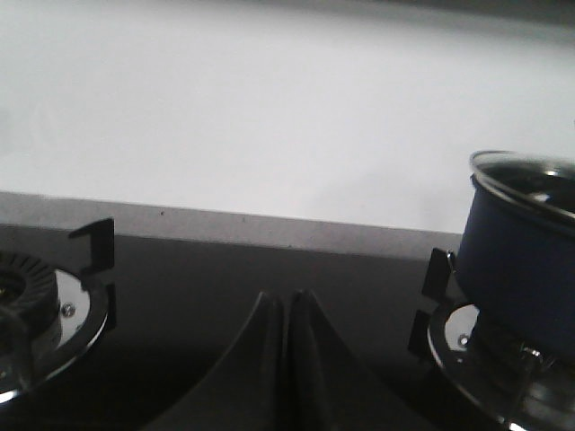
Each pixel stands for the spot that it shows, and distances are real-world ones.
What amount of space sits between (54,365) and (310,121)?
0.371 m

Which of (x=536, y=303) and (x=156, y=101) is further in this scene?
(x=156, y=101)

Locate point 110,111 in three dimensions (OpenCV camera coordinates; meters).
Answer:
(-0.209, -0.101, 0.524)

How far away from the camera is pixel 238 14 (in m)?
0.492

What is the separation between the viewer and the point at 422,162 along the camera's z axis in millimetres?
572

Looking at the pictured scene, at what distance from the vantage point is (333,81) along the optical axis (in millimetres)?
527

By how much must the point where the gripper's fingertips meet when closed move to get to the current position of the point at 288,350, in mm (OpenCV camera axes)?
(1, 3, -12)

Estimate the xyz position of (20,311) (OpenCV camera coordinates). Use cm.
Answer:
(-17.6, 7.5, 29.4)

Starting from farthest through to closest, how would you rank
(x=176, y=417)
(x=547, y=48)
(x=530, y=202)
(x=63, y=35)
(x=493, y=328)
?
(x=547, y=48) → (x=63, y=35) → (x=493, y=328) → (x=530, y=202) → (x=176, y=417)

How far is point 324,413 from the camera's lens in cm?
6.4

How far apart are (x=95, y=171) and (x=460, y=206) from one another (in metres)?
0.474

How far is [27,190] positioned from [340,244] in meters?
0.395

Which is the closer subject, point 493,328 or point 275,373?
point 275,373

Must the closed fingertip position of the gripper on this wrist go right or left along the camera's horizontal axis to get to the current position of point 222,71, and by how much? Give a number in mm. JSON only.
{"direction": "left", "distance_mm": 76}

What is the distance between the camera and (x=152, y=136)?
0.539 m

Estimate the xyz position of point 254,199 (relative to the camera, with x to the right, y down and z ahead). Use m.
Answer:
(-0.044, 0.003, 0.580)

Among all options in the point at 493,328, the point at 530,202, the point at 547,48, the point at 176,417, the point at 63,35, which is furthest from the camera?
the point at 547,48

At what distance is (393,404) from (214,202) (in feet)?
1.719

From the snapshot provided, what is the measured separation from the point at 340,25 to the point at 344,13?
0.013 m

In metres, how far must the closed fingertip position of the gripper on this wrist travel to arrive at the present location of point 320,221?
0.470

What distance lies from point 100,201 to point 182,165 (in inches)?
4.57

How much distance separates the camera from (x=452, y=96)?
0.541 m

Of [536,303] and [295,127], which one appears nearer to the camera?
[536,303]

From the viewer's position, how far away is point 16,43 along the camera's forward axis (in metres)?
0.489

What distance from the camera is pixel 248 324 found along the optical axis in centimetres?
9.2

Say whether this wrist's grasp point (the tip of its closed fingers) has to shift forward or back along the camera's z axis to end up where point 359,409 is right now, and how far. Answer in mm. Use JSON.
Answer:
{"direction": "back", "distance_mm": 52}

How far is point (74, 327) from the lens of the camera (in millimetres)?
328
